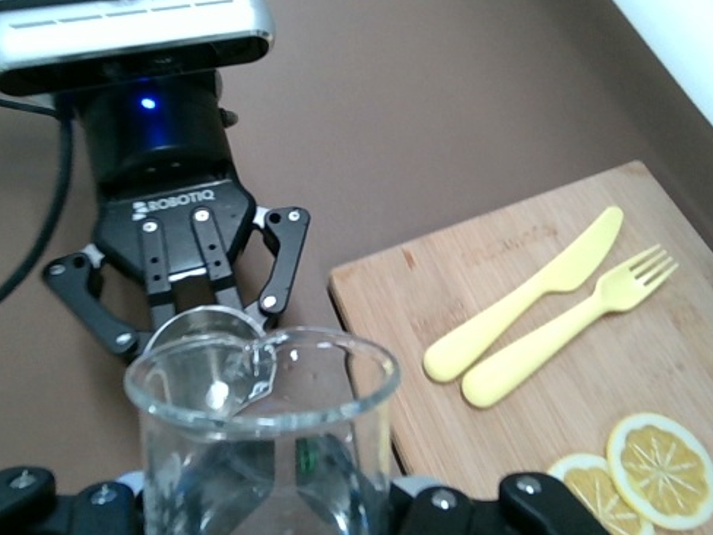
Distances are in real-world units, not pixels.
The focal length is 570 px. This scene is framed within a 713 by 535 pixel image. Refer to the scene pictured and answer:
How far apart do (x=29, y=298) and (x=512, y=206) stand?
1.076ft

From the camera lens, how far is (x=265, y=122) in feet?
1.410

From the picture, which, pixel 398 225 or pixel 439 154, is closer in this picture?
pixel 398 225

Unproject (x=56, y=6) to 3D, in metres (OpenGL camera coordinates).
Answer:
(-0.113, 0.099, -0.202)

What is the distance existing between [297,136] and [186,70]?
0.201 meters

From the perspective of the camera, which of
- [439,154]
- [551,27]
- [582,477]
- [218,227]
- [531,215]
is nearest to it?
[218,227]

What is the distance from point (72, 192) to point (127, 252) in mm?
198

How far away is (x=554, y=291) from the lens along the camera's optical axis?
1.172 ft

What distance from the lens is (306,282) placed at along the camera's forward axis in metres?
0.376

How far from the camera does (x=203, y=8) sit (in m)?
0.216

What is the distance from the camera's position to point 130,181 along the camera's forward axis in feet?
0.813

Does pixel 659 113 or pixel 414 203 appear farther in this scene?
pixel 659 113

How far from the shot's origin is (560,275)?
36.0cm

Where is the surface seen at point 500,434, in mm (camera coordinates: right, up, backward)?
(80, -93, -323)

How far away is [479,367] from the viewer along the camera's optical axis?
1.085 feet

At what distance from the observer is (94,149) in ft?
0.815

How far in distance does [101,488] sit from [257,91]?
38.0 centimetres

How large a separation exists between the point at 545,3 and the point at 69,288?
0.458m

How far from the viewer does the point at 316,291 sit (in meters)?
0.374

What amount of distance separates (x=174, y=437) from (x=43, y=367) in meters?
0.285

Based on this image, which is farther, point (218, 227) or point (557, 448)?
point (557, 448)

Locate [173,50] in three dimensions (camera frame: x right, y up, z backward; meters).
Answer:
(-0.073, 0.086, -0.217)

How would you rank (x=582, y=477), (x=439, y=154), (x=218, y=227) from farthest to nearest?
1. (x=439, y=154)
2. (x=582, y=477)
3. (x=218, y=227)
